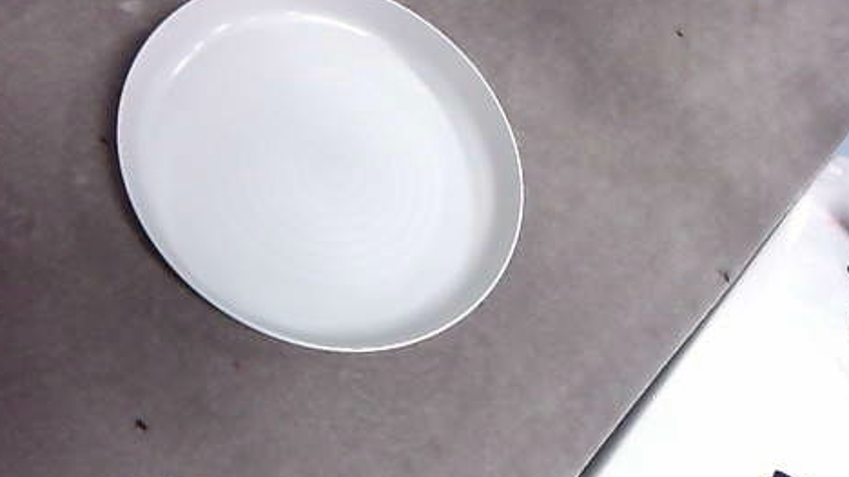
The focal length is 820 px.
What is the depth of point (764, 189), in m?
0.517
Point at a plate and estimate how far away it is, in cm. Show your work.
Position in the image: (320, 162)
Opposite edges: (172, 14), (468, 310)
Apparent span = √((468 - 172)² + (310 - 14)²) = 419 px
Physical span ≈ 18.8 cm
Distance from the camera = focal length × physical span / apparent span = 820 × 18.8 / 419 = 36.8 cm
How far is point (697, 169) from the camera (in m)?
0.498
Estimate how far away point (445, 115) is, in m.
0.427
